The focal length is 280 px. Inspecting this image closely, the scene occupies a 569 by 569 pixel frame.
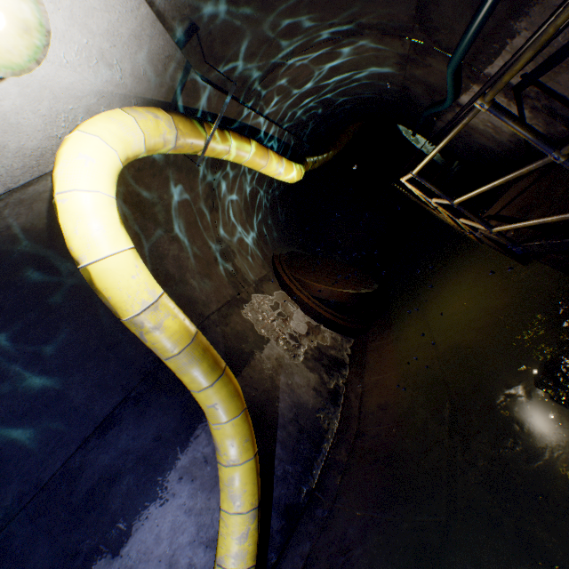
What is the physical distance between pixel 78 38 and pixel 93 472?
4.04 m

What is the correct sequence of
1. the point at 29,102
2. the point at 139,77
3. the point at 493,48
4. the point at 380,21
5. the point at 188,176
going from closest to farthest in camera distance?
the point at 29,102, the point at 139,77, the point at 493,48, the point at 380,21, the point at 188,176

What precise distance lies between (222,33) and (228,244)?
316 cm

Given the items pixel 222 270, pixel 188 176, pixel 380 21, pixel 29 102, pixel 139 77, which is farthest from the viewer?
pixel 222 270

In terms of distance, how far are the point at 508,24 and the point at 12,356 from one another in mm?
5583

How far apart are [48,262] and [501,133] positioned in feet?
21.3

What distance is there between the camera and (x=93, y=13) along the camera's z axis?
203 cm

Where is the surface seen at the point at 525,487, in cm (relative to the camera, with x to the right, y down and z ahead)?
(192, 161, 226)

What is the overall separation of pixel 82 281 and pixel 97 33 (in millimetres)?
2275

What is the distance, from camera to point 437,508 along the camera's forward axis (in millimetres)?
2639

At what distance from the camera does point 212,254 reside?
497 cm

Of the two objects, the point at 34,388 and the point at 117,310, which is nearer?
the point at 117,310

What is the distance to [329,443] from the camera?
13.2 ft

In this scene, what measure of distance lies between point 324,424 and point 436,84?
5.43m

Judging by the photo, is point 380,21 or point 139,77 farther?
point 380,21

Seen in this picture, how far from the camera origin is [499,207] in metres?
3.78

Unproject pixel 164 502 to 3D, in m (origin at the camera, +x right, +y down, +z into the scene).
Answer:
(-1.34, 2.45, 3.20)

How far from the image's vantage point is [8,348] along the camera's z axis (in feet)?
9.20

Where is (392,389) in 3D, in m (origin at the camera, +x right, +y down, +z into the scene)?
(1.73, 1.69, 4.57)

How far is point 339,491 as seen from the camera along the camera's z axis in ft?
11.5

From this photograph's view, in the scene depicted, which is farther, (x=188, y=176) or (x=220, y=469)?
(x=188, y=176)

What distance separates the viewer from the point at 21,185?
93.7 inches

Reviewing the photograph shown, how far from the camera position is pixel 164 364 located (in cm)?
362
